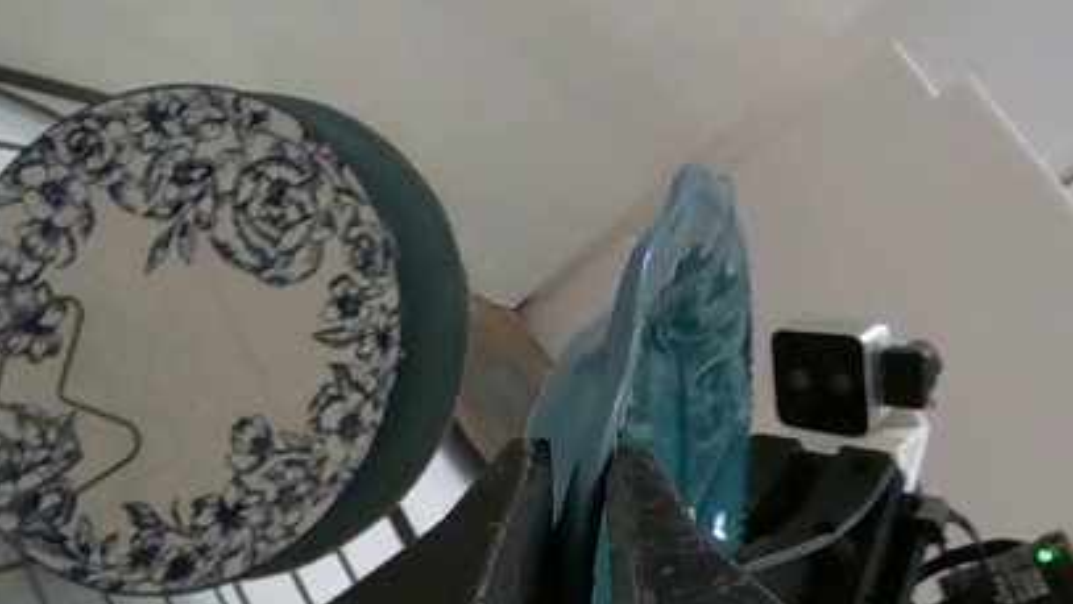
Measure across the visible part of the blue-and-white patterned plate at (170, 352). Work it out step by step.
Real size ≈ 21.1 cm
Opposite edges: (166, 88), (166, 592)
Size in pixels = 592 - 88 = 504 px
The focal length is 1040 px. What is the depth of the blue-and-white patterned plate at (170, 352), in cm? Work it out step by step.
Distance from the camera = focal length · real size / size in pixels = 1040 · 21.1 / 504 = 43.5 cm
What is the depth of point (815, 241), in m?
1.018
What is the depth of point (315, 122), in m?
0.457
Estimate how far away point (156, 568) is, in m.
0.420
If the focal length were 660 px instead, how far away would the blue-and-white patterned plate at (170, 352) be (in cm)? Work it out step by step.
Distance from the camera = focal length · real size / size in pixels = 660 · 21.1 / 504 = 27.6 cm
